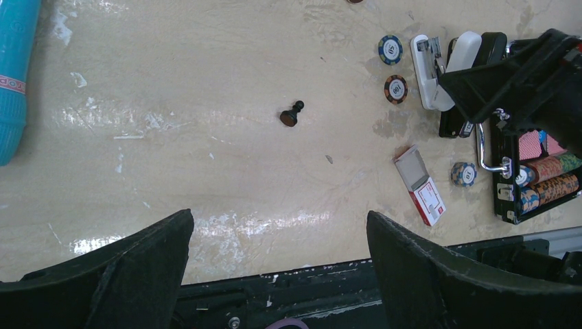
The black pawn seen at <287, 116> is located 205 millimeters from the end effector's fingertips.
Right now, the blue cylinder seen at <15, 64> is 251 millimeters from the gripper tips.
